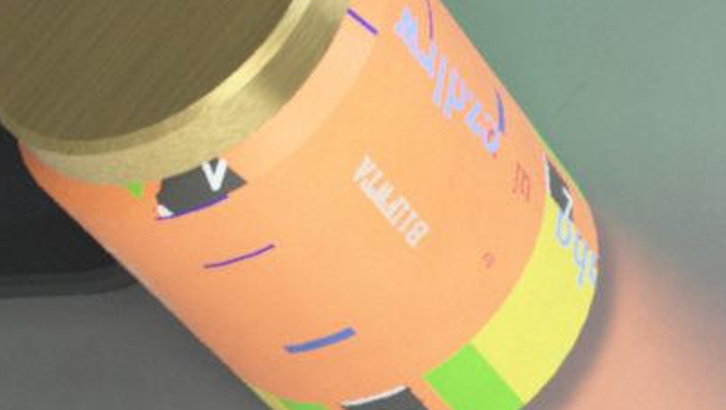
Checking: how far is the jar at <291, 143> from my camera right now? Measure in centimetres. 48.2 centimeters
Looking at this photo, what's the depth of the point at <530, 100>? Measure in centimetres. 61.5 centimeters
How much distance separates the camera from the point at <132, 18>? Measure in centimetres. 49.3 centimeters
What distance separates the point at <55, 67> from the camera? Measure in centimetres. 49.6 centimeters
